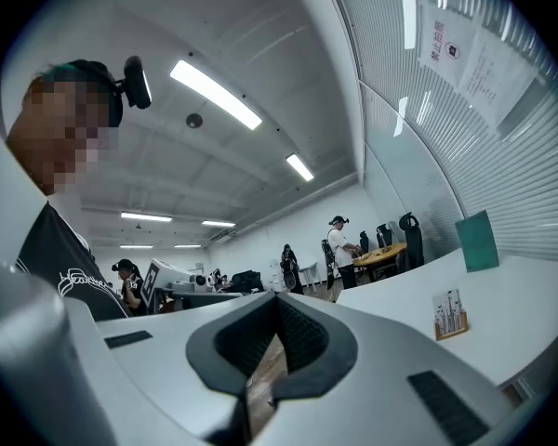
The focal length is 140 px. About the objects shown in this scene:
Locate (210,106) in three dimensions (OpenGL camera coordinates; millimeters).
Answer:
(-1194, 2052, -1906)

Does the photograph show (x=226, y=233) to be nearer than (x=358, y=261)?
No

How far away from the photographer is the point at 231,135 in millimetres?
2634

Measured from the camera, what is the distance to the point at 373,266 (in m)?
1.993

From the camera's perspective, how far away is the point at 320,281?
14.553ft

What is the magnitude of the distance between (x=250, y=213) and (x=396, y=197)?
183.56 inches

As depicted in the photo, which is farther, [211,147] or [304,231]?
[304,231]

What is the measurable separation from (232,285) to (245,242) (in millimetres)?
3995

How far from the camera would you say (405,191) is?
1365mm

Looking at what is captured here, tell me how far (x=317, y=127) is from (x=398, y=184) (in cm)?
236.6

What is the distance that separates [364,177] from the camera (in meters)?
3.257

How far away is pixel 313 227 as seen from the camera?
4.796 m

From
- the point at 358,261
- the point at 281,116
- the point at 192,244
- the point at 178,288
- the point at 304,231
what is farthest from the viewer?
the point at 192,244

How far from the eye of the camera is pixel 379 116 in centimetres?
104.0

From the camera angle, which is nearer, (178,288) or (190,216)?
(178,288)

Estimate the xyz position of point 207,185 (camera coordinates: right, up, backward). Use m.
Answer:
(-2.133, 1.138, -3.892)

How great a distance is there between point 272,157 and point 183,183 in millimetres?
2584

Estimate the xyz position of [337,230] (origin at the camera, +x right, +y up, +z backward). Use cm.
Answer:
(99.5, -13.3, -229.7)

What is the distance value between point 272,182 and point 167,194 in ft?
11.100

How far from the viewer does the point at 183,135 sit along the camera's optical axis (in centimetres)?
221.4

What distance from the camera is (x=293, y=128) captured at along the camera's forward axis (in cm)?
281.9

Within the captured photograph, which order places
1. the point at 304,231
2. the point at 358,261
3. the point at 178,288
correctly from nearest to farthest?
the point at 178,288 → the point at 358,261 → the point at 304,231

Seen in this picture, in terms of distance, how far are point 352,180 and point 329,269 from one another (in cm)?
337.4
